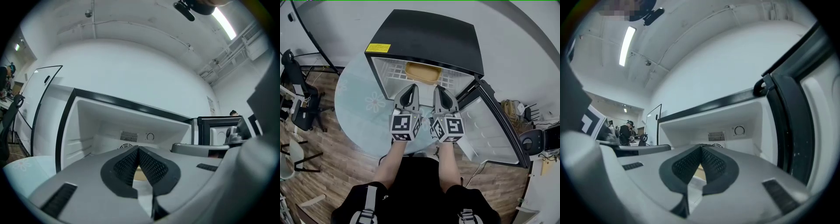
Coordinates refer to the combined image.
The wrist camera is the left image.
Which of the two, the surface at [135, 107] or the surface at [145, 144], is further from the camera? It would be the surface at [145, 144].
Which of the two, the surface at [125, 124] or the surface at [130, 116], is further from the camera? It would be the surface at [125, 124].
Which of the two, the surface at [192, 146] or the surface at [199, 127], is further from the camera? It would be the surface at [199, 127].
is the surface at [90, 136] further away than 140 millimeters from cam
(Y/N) Y.
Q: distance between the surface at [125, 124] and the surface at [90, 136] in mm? I'd say 179 millimeters.
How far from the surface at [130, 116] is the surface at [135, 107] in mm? 34 millimeters
